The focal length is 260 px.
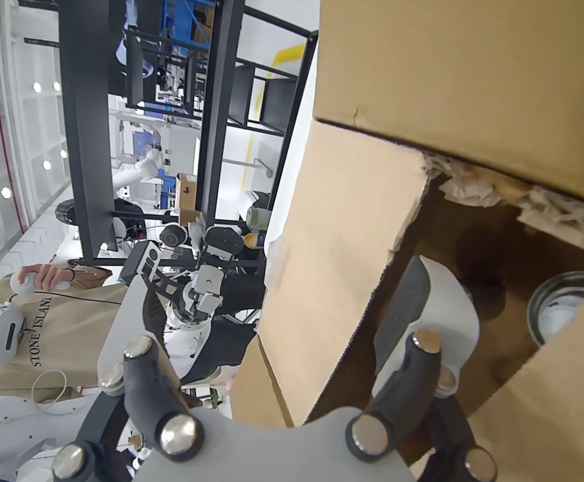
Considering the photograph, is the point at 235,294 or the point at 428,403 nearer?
the point at 428,403

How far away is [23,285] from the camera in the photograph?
63.2 cm

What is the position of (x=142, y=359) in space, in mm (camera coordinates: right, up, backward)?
(-44, -35, -73)

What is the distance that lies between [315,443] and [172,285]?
0.409 m

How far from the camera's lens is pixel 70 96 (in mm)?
488

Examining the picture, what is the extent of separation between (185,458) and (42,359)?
85.5cm

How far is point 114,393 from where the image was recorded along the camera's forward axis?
0.074 meters

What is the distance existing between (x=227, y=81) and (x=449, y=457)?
696 millimetres

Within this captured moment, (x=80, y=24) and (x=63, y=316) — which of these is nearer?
(x=80, y=24)

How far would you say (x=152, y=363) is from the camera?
0.074 meters

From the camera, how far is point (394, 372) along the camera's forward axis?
0.230ft

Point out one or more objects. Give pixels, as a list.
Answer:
- round metal can [565, 308]

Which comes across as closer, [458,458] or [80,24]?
[458,458]

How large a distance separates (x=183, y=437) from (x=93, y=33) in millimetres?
842

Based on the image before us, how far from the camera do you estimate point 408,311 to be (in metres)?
0.083

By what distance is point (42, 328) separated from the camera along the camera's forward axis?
24.84 inches

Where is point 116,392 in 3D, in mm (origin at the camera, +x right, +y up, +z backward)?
(-53, -46, -74)

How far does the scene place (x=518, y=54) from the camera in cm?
7.7
